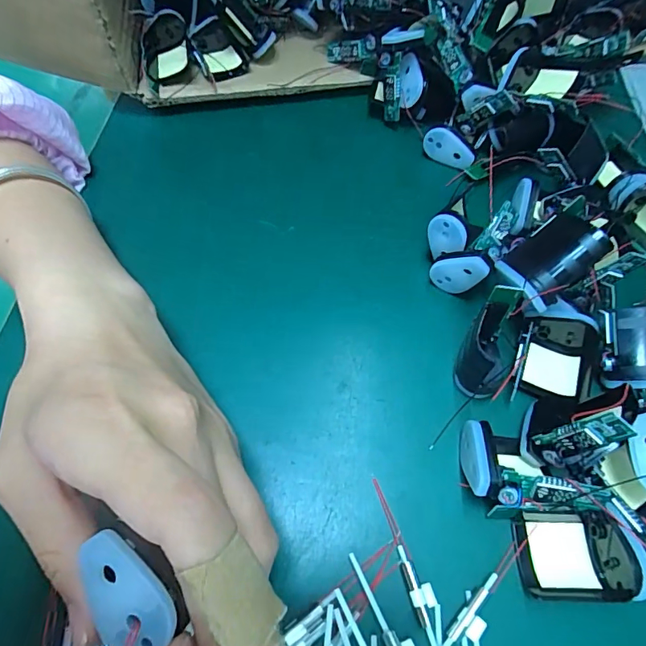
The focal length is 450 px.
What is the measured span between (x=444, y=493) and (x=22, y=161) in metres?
0.283

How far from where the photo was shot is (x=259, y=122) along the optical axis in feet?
1.089

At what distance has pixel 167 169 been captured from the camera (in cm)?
31.9

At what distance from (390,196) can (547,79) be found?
120mm

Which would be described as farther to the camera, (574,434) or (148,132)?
(148,132)

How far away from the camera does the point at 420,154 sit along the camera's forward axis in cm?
32.3

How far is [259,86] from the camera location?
1.088ft

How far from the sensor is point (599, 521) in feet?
0.620

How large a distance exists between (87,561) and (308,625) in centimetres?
9.3

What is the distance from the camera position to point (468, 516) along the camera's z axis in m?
0.200

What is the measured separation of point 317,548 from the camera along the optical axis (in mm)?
195

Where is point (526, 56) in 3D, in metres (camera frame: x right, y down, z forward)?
(0.126, -0.165, 0.279)

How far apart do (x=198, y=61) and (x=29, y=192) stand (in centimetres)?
16.5

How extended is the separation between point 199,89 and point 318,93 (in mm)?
88

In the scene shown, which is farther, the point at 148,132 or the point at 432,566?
the point at 148,132

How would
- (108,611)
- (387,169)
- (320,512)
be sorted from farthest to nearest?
(387,169)
(320,512)
(108,611)

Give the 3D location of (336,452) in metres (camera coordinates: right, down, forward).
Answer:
(0.006, 0.062, 0.216)

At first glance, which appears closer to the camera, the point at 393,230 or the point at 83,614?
the point at 83,614

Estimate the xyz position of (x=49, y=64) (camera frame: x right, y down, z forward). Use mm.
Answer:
(-192, -181, 316)

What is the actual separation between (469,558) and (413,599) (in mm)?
31

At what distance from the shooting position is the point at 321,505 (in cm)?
20.4

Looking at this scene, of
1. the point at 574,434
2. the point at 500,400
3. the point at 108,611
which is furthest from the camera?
the point at 500,400

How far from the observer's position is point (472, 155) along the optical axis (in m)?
0.298
